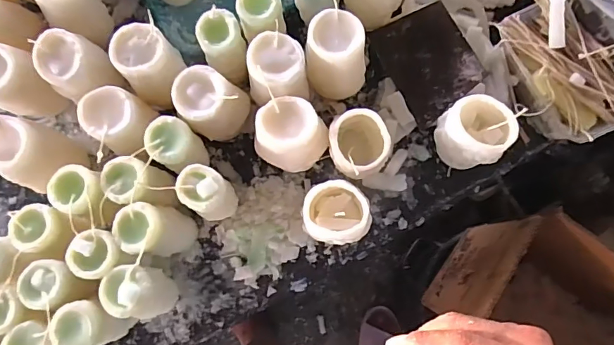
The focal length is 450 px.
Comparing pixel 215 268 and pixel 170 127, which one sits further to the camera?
pixel 215 268

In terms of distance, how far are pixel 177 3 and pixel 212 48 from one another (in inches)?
5.67

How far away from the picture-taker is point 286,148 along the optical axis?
0.481 meters

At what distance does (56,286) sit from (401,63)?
1.510 feet

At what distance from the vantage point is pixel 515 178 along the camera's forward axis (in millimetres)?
1139

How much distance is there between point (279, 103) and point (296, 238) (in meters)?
0.168

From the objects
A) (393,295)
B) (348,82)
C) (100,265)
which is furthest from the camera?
(393,295)

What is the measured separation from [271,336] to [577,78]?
3.028ft

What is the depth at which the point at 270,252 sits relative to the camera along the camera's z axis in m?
0.543

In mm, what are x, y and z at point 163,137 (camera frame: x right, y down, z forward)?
(-155, -38, 481)

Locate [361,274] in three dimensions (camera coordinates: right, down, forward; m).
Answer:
(0.145, 0.270, 1.188)

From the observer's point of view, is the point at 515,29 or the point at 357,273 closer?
the point at 515,29

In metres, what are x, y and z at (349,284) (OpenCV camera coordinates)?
(0.114, 0.297, 1.192)

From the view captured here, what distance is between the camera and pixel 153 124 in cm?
48.1

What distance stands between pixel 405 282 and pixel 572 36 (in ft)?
2.603

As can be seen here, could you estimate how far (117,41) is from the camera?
499 mm

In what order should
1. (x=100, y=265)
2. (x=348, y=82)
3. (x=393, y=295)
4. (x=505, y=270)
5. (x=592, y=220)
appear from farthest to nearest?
1. (x=393, y=295)
2. (x=592, y=220)
3. (x=505, y=270)
4. (x=348, y=82)
5. (x=100, y=265)

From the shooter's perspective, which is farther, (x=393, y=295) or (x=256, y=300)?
(x=393, y=295)

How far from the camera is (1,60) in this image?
50.1 centimetres

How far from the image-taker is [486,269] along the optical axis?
67.6 centimetres

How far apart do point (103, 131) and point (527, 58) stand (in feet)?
1.599

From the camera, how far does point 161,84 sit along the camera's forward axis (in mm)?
511

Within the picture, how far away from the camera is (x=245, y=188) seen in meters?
0.567
